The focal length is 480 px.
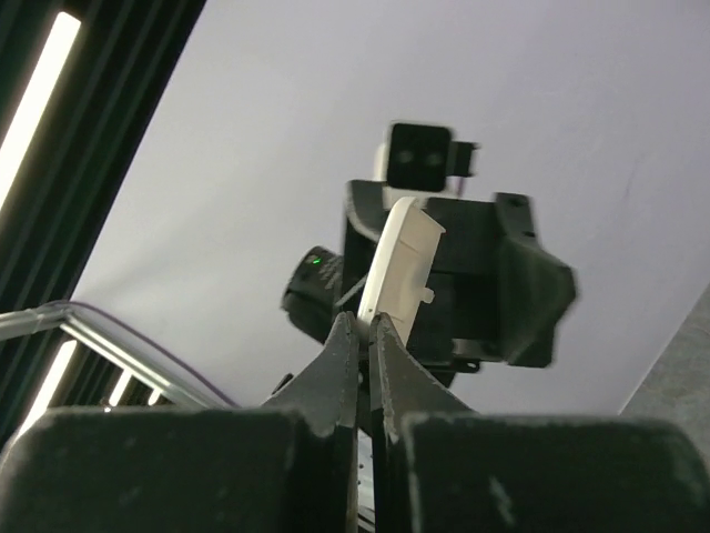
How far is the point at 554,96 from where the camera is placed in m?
0.747

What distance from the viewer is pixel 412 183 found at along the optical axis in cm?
30.3

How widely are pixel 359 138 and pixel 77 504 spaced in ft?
2.674

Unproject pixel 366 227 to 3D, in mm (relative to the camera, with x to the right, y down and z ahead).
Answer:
(6, -19, 234)

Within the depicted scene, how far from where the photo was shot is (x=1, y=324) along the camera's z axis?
808mm

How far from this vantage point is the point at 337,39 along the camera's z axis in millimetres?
806

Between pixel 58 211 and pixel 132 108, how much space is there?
589 mm

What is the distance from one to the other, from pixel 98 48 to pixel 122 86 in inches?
7.57

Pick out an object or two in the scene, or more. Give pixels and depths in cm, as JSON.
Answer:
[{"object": "thin white cover plate", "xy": [398, 268], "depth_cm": 15.6}]

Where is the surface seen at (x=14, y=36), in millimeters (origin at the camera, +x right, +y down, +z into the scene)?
(-1227, -832, 1765)

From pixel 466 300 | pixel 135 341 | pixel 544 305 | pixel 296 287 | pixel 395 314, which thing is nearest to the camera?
pixel 395 314

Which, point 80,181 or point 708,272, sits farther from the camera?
point 80,181

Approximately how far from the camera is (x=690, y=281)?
28.49 inches

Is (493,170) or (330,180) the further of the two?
(330,180)

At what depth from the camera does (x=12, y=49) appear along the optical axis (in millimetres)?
1777

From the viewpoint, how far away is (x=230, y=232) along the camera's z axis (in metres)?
0.871

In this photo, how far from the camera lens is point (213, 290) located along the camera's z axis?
88.6 cm

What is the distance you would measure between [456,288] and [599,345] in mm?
625
